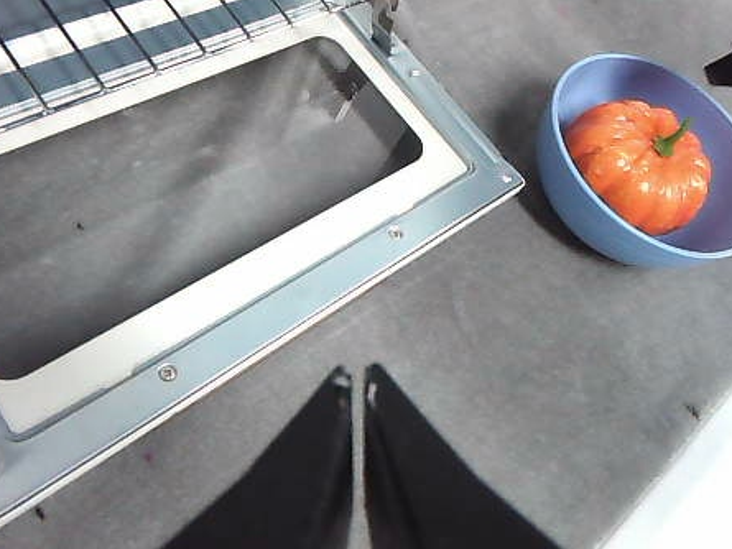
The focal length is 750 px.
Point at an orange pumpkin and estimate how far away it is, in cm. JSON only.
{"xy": [645, 163], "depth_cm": 41.0}
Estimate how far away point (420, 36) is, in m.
0.481
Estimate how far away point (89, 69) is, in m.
0.336
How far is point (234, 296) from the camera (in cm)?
30.4
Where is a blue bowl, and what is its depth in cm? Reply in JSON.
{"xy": [729, 224], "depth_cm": 42.0}
